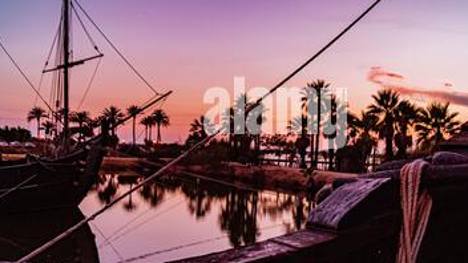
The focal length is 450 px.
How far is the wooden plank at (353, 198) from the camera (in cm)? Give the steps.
Endpoints: (308, 222), (390, 178)
Real size ~ 44.0 cm
Size in pixels = sqrt((390 - 308)**2 + (222 - 178)**2) = 93 px
Depth = focal length * real size / size in pixels = 450 * 44.0 / 93 = 212.9 cm
